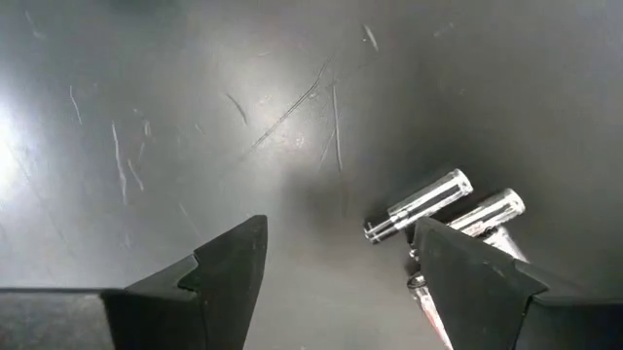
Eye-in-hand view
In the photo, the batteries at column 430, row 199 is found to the right of the gripper.
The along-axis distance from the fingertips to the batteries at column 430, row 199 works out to 17 mm.
